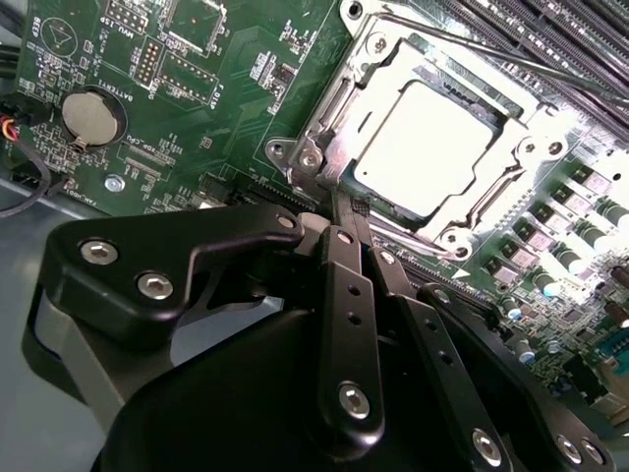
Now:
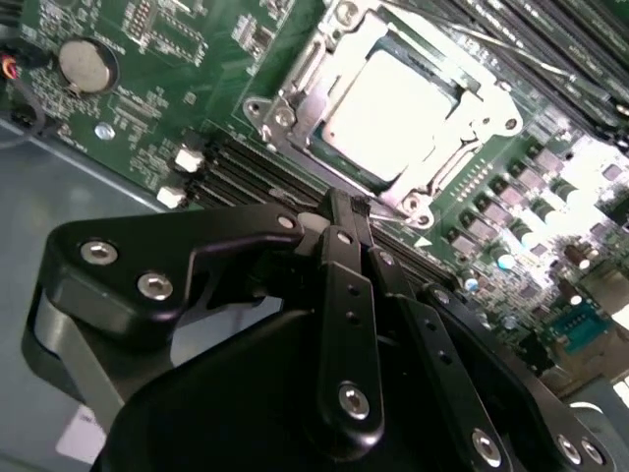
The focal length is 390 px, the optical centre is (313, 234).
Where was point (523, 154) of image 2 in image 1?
[568, 178]
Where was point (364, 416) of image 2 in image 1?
on the gripper
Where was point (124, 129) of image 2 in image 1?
[135, 179]
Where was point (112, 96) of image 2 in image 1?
[121, 146]
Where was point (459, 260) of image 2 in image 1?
[499, 288]
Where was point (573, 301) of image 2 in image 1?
[624, 324]
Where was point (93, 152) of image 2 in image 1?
[103, 205]
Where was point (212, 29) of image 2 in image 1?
[228, 69]
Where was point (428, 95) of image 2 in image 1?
[467, 125]
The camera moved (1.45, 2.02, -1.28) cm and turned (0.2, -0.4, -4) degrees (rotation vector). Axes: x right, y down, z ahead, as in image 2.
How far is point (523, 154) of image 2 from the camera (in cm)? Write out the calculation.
Match in image 1: (568, 178)
Lens distortion: small
With the camera's turn undone = (568, 178) rotated by (-0.2, 0.4, 4) degrees = (575, 197)
Parallax in x = 575 - 523 = 52 px
Pixels from centre = 575 - 313 = 262 px
Depth = (focal length · move right - pixels from centre · move ahead) / parallax = (390 · 1.45 - 262 · (-1.28)) / 52 = (565.5 - (-335.36)) / 52 = 900.86 / 52 = 17.3 cm
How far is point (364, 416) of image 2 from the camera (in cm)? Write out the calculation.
Match in image 1: it moves with the camera, so can't triangulate
Depth by eye ≈ 6.2 cm
